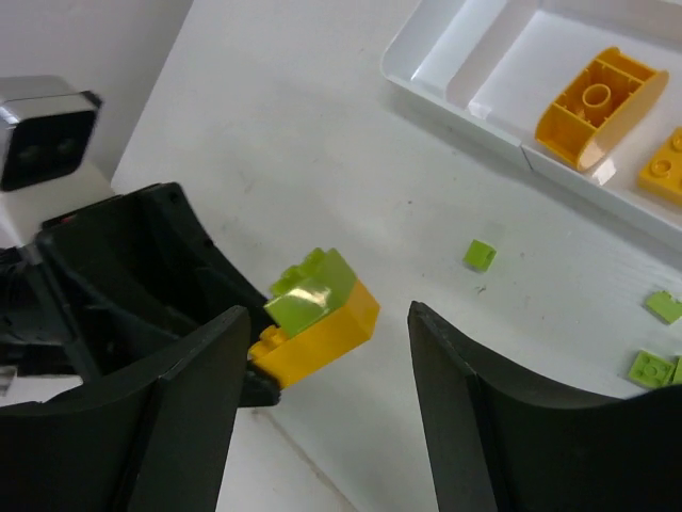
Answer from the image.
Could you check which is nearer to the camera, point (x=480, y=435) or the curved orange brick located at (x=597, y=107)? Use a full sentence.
Between point (x=480, y=435) and the curved orange brick located at (x=597, y=107), the one closer to the camera is point (x=480, y=435).
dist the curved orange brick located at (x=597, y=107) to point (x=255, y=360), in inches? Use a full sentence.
The straight-line distance between the curved orange brick located at (x=597, y=107) and point (x=255, y=360) is 8.6 in.
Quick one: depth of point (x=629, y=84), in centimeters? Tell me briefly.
Along the camera's viewing axis, point (x=629, y=84) is 21.5 cm out.
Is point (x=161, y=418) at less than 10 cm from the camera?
yes
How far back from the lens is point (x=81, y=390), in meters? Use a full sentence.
From the viewpoint of this photo, point (x=81, y=390) is 0.079 m away.
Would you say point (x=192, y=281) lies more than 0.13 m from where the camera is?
yes
